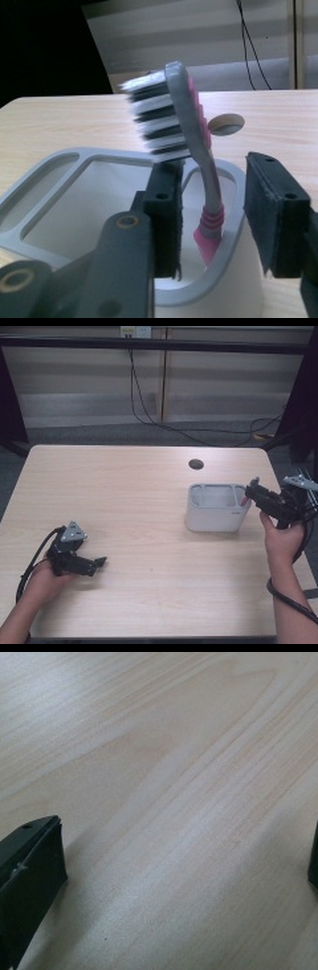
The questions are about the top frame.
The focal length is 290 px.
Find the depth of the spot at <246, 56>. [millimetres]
Along the camera's viewing axis, the spot at <246, 56> is 1365 mm out.

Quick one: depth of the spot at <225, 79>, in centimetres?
The z-distance from the camera to the spot at <225, 79> is 150.5 cm.

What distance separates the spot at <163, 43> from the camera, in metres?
From the viewpoint of this photo, the spot at <163, 43> is 1.521 m away.

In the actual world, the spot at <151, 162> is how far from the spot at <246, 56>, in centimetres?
The vector from the spot at <151, 162> to the spot at <246, 56> has a length of 136.4 cm.

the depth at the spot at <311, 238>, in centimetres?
From the viewpoint of this photo, the spot at <311, 238> is 6.4 cm away.

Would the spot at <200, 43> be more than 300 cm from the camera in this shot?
no

